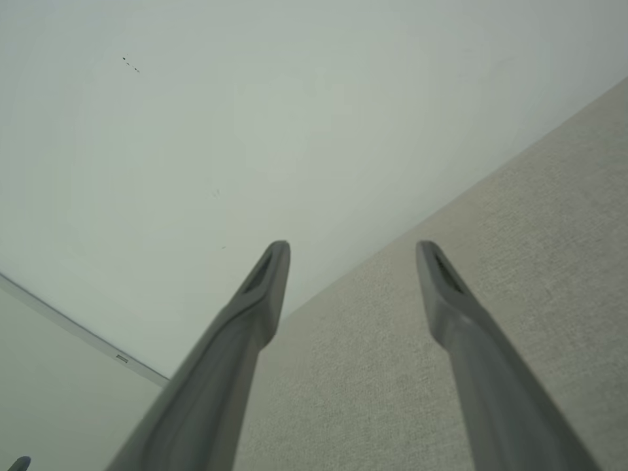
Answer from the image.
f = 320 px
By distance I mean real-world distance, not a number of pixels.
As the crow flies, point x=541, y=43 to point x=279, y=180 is 19.7 inches.
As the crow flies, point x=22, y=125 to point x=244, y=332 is 35.7 inches.
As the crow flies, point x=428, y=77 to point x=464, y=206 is 9.9 inches.
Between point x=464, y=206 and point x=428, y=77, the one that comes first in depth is point x=464, y=206.
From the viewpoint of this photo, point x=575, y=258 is 8.3 inches away.
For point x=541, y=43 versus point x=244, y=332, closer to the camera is point x=244, y=332.
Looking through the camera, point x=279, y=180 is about 25.5 inches away.
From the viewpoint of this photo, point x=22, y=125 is 28.0 inches away.
